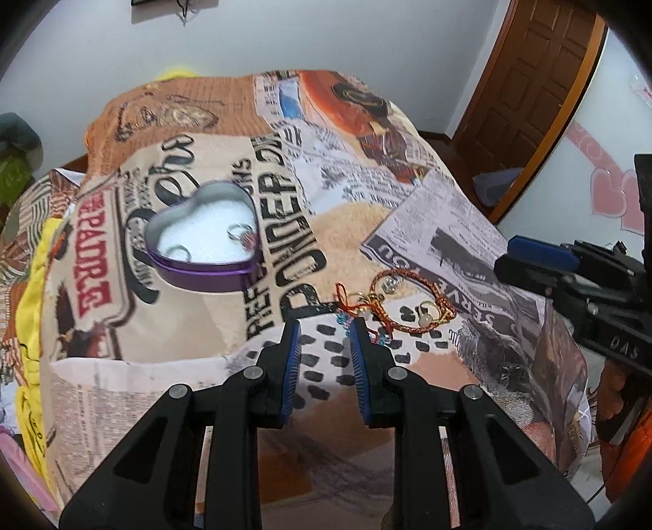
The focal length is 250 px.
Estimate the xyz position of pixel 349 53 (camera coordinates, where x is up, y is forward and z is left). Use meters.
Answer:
(1.185, 1.049, -0.131)

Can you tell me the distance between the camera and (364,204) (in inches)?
9.43

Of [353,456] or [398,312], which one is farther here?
[398,312]

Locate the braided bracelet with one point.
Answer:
[412,302]

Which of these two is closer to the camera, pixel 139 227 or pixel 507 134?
pixel 139 227

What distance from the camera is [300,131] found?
13.81 inches

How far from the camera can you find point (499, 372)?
0.431ft

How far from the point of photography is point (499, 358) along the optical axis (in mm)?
141

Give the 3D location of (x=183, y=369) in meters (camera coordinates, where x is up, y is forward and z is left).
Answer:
(-0.069, 0.133, 0.093)

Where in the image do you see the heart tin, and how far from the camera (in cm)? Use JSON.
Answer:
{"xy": [203, 245], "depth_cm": 17.8}

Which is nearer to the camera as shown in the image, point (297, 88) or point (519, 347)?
point (519, 347)

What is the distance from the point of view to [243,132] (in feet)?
1.167

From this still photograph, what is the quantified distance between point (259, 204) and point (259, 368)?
19.9 centimetres

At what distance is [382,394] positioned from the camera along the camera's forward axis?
72 mm

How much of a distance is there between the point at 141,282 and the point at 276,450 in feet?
0.537

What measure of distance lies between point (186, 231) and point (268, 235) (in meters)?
0.078

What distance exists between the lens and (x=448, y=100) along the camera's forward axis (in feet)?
5.089

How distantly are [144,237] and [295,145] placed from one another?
0.246 metres

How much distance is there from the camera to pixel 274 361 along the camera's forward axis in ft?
0.285
